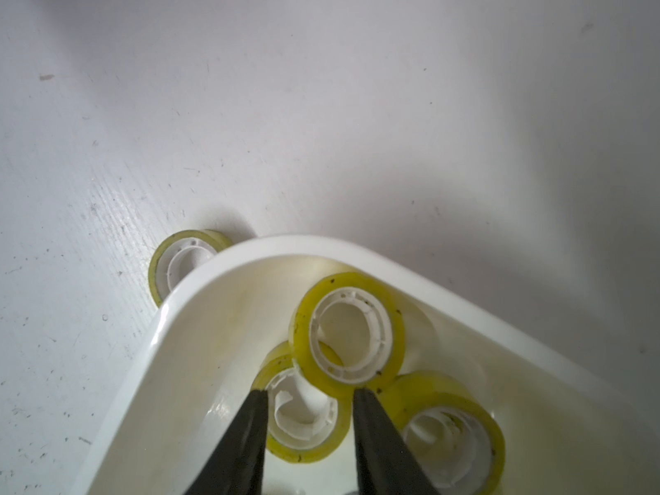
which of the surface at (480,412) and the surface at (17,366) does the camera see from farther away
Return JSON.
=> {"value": "surface at (17,366)"}
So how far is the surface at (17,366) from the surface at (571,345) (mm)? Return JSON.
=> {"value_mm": 298}
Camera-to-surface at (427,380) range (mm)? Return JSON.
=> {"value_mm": 121}
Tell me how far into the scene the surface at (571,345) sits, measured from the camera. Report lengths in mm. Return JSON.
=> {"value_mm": 151}
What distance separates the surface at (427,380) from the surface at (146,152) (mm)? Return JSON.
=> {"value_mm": 171}
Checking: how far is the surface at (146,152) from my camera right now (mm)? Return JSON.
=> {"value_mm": 140}
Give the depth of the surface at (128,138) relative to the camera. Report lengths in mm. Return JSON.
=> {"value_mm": 139}
